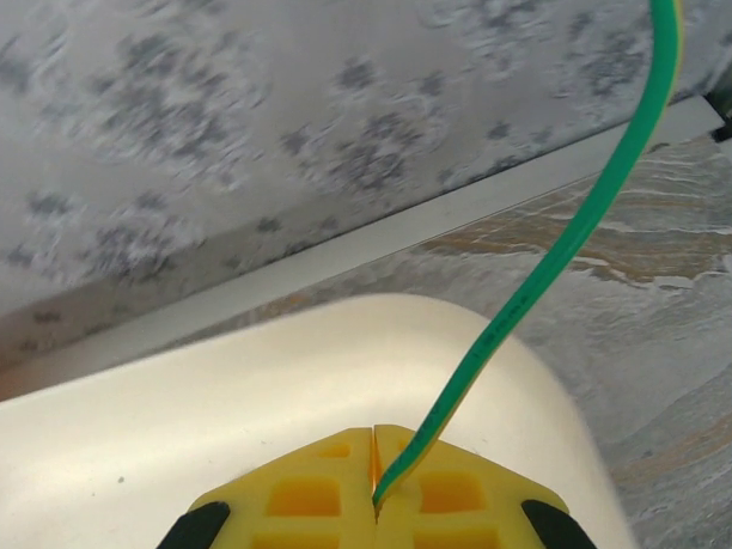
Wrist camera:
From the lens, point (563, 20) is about 16.7 centimeters away.
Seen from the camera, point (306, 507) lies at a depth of 7.2 centimeters.
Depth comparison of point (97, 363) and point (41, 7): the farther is point (97, 363).
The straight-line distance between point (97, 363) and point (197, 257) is 8.3 centimeters.
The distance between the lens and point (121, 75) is 13.0 centimeters.
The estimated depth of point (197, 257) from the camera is 22.1 centimeters.
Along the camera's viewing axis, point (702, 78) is 23.0 centimeters out.
